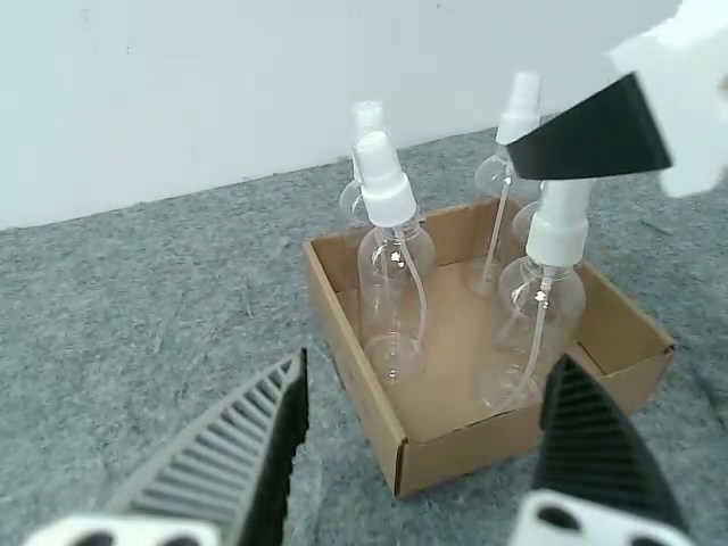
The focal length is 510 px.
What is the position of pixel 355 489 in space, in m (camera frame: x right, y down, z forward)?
(-0.003, 0.096, 0.233)

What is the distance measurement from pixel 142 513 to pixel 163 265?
0.978ft

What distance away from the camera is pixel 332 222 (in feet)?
1.232

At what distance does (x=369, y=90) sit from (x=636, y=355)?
340 mm

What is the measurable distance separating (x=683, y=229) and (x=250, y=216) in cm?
30.0

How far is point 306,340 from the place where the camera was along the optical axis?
11.66 inches

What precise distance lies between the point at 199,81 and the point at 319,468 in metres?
0.338

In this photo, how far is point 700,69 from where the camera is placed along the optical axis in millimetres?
99

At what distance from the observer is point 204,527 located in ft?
0.235

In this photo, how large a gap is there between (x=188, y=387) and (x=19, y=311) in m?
0.140

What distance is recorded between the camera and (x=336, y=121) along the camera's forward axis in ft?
1.617

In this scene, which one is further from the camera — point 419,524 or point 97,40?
point 97,40

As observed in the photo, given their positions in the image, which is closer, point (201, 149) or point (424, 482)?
point (424, 482)

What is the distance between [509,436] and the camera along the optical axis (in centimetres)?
22.8

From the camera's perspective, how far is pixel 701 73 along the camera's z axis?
99 mm

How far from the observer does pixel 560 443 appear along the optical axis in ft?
0.303

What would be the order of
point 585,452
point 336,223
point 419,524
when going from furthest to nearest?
point 336,223 > point 419,524 > point 585,452

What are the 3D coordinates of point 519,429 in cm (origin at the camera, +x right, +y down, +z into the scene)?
(6.9, 6.7, 22.7)

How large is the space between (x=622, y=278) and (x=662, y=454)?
0.379 ft

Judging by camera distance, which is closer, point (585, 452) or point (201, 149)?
point (585, 452)

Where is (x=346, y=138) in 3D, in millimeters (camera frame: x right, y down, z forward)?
(-16, -138, 507)

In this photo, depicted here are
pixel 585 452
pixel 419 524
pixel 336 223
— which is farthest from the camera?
pixel 336 223

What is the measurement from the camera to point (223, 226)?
37.7cm
